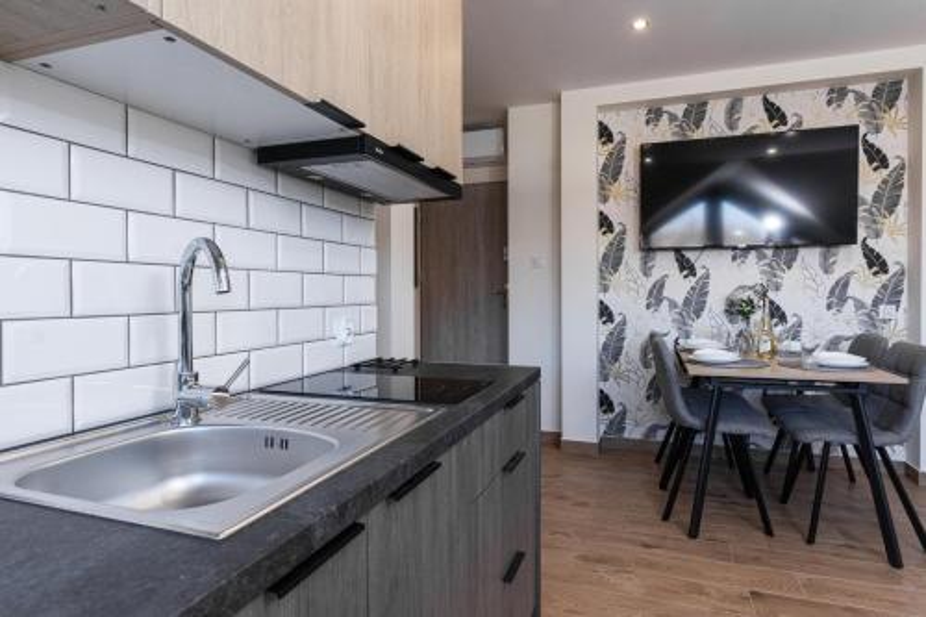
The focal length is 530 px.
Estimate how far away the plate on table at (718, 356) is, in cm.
265.8
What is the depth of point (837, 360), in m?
2.436
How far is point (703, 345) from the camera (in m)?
3.244
